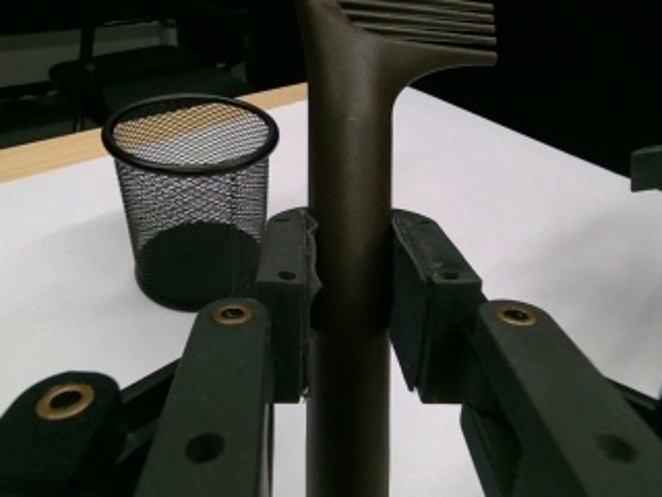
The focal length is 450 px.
Question: Point (x=56, y=117) and point (x=456, y=177): which of them is farther from the lens?
Answer: point (x=56, y=117)

Question: Ranking point (x=96, y=40) and point (x=379, y=431) by distance from the camera, which comes out farther?
Answer: point (x=96, y=40)

Question: If you measured straight from point (x=214, y=319) to point (x=56, y=117) with a ruler, what would you get? (Unit: cm) Leave out the unit.
Answer: 207.1

Question: Work out how far point (x=294, y=141) is from point (x=96, y=40). (Unit: cm) Leave out the unit.
Answer: 135.2

Question: How far away does point (x=214, y=319) sit from the point where this was shot? (Unit: cm) Leave out the unit.
Answer: 6.7

Question: How far off is point (x=294, y=141) from whoever took this picture? (Unit: cm) Leave out the unit.
Answer: 44.5

